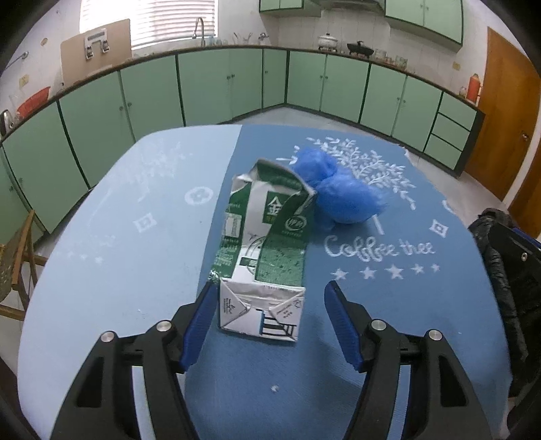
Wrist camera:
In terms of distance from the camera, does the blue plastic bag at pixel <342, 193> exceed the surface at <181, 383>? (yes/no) Yes
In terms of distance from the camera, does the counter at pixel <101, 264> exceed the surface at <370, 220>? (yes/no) No
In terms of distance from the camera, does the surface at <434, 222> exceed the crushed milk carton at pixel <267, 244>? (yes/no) Yes
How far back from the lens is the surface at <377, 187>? 24.2 centimeters
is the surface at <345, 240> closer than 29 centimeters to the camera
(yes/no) Yes
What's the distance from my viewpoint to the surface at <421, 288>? 14.5 centimeters
